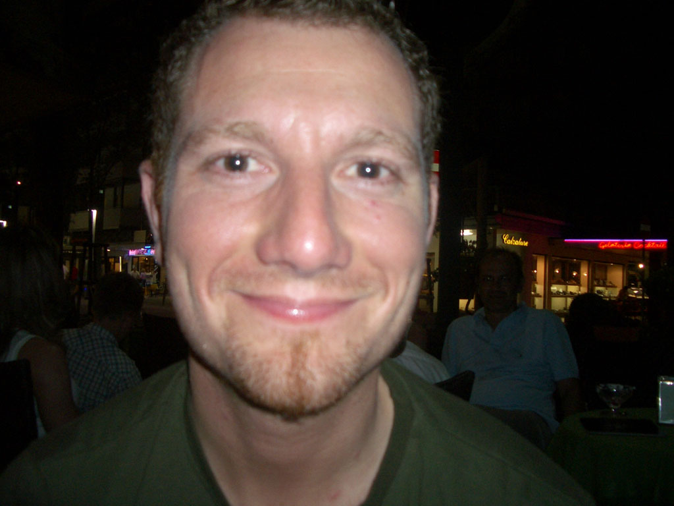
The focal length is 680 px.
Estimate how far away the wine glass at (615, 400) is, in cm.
207.0
